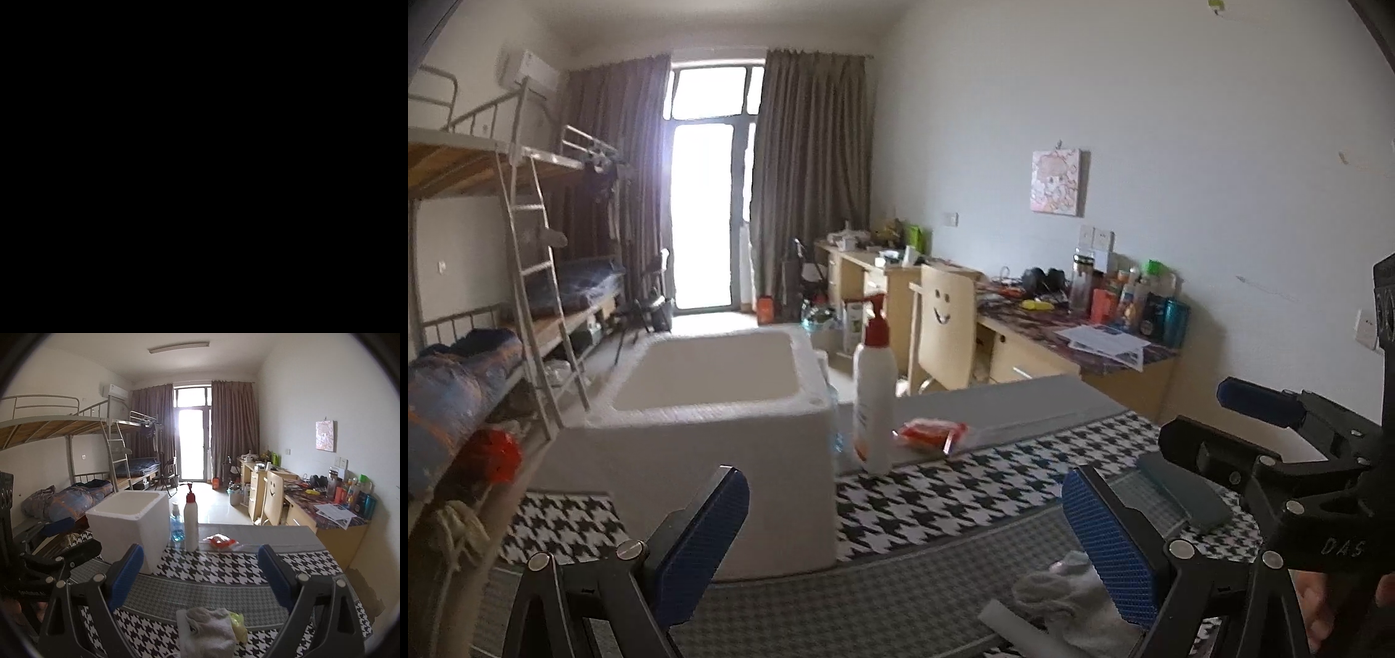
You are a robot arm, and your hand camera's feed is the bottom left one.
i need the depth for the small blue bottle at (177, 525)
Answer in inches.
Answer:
18 in.
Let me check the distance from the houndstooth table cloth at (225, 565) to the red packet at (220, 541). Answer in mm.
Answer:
84 mm.
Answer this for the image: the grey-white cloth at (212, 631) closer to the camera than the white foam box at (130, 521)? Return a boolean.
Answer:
True
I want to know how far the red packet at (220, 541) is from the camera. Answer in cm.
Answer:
44 cm.
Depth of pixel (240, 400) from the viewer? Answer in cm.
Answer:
305 cm.
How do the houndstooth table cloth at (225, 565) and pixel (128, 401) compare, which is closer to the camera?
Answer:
The houndstooth table cloth at (225, 565).
